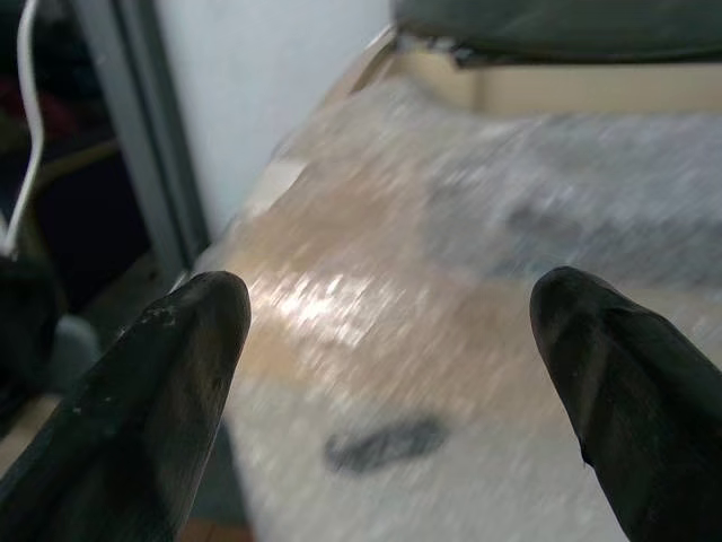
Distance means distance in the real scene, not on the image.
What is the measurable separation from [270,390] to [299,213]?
81 mm

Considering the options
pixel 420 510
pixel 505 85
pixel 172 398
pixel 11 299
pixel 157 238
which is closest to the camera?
pixel 172 398

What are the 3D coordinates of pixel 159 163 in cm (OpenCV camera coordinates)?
(-33.0, -17.3, 73.5)

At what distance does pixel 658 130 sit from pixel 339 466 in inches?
8.00

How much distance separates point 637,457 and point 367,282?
0.408 ft

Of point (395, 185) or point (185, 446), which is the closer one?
point (185, 446)

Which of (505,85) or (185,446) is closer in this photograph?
(185,446)

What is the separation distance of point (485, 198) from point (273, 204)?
95mm

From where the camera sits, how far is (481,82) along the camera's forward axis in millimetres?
462

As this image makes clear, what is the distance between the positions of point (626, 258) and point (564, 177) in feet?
0.128

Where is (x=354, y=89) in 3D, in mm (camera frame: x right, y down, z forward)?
(-7, -131, 330)

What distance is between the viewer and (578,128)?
0.205 m

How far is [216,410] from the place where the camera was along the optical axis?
0.085m

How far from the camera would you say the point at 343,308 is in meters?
0.186

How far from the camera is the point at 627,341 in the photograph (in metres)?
0.070

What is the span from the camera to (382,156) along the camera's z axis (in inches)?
8.42

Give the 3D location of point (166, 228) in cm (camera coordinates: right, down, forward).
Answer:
(-34.3, -7.3, 79.1)

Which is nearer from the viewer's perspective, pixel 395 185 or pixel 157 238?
pixel 395 185

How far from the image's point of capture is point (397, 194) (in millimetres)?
198

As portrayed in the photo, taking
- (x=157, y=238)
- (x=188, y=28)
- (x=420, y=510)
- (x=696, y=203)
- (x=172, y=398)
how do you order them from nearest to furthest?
(x=172, y=398)
(x=696, y=203)
(x=420, y=510)
(x=188, y=28)
(x=157, y=238)

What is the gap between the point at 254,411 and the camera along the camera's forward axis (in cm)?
21.9

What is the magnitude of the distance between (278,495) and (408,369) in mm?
112

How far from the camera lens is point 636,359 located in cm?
6.7
